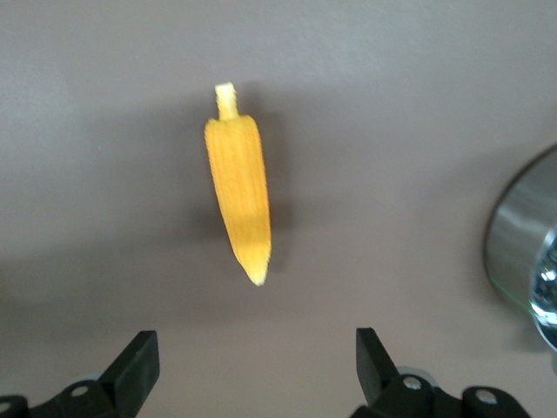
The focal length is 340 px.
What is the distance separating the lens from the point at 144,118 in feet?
1.105

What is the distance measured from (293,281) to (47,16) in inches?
14.18

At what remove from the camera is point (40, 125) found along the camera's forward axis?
1.120ft

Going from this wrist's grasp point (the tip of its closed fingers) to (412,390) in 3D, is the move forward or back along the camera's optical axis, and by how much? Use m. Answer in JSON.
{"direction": "back", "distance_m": 0.064}

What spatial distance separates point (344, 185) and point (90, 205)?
280 mm

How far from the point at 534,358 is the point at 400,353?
6.81 inches

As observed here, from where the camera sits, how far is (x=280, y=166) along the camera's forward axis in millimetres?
351

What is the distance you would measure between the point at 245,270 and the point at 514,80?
12.80 inches

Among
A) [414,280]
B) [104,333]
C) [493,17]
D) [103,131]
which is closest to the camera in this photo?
[493,17]

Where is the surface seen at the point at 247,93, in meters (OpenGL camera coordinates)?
(-0.032, 0.113, -0.326)

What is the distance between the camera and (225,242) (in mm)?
384

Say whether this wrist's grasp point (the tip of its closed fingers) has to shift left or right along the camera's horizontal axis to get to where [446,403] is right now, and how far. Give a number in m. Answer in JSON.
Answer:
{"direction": "right", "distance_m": 0.061}

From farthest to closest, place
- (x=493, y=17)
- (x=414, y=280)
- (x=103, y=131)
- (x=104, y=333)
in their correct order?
(x=104, y=333) > (x=414, y=280) > (x=103, y=131) > (x=493, y=17)

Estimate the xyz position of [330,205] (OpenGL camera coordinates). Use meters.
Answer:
(0.054, 0.006, -0.365)

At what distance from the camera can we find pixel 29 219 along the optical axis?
0.380 metres

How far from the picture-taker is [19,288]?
41.4 cm

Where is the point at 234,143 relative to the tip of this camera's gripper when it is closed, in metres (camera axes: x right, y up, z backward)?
(-0.032, 0.123, -0.152)

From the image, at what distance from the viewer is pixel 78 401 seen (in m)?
0.098

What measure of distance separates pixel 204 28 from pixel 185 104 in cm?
7.1

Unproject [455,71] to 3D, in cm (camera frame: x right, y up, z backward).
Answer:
(16.4, 13.0, -31.3)

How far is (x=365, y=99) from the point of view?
32.4 centimetres

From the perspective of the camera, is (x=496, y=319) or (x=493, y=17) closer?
(x=493, y=17)

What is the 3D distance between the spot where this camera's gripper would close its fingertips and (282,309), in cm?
26.0

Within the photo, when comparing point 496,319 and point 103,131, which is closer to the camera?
point 103,131

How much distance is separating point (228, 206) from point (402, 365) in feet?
1.039

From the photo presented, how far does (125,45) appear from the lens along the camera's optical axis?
312 millimetres

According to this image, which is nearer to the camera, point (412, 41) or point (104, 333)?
point (412, 41)
